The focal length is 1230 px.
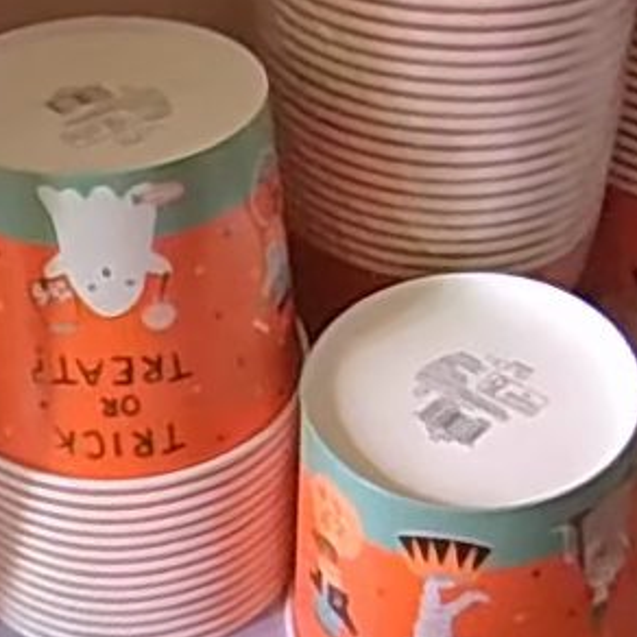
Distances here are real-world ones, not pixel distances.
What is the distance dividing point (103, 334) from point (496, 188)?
179 mm

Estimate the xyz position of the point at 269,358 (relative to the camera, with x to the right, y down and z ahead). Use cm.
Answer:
(-2.0, 1.6, 50.5)

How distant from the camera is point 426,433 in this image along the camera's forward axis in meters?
0.479

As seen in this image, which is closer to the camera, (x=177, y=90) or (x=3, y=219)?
(x=3, y=219)

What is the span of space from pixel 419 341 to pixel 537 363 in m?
0.050

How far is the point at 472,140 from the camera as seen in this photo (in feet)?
1.650

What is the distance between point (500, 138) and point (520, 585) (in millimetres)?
177

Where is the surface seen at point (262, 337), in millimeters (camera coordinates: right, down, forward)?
(-22, 7, 499)

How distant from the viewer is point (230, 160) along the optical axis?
46.2 cm

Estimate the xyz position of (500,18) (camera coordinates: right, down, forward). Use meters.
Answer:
(0.072, -0.118, 0.475)

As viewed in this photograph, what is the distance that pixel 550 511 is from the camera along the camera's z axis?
1.470 ft

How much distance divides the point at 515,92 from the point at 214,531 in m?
0.222

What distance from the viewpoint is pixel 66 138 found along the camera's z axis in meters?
0.464

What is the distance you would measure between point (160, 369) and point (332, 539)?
0.093 meters

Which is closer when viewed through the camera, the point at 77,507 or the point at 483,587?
the point at 483,587

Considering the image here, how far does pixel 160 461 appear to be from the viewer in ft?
1.618

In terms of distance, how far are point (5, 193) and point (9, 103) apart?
0.059 m

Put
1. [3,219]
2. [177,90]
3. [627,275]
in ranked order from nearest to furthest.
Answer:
[3,219] → [177,90] → [627,275]

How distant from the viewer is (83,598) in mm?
542

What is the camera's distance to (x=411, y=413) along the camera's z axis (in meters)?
0.489

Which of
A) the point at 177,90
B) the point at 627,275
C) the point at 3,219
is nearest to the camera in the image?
the point at 3,219

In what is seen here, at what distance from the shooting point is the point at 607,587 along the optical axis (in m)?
0.482

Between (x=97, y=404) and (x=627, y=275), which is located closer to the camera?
(x=97, y=404)
